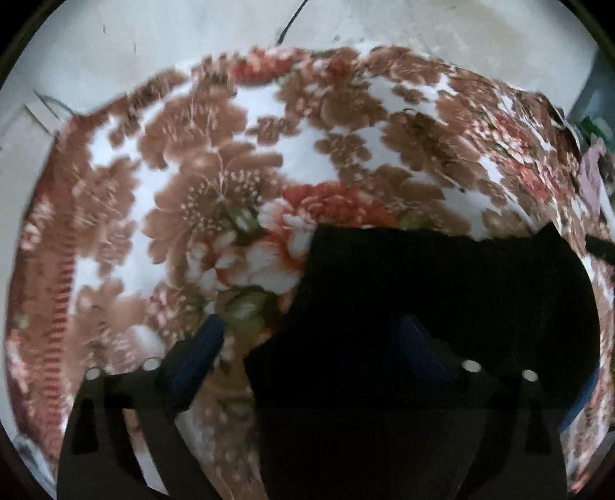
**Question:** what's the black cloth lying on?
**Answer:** the floral bedding

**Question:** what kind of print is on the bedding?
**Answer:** large flowers with some leaves

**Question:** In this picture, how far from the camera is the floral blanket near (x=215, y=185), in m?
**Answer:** about 0.279 m

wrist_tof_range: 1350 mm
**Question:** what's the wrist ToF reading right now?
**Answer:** 1350 mm

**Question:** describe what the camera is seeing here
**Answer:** A wrist or gripper camera looks down at a piece of black fabric on brown, white and red floral bedding, with dark gripper fingers at the bottom of the frame.

